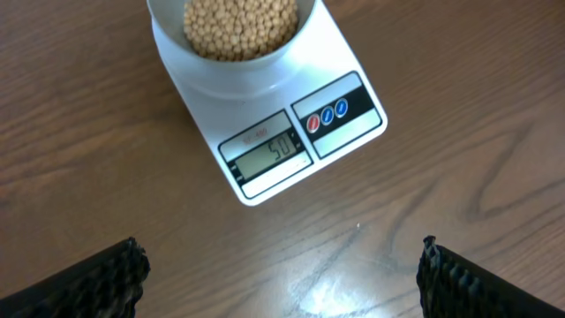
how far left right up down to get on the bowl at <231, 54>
Roughly 4.0 centimetres to the left and 4.8 centimetres up.
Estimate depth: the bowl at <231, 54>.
21.9 centimetres.
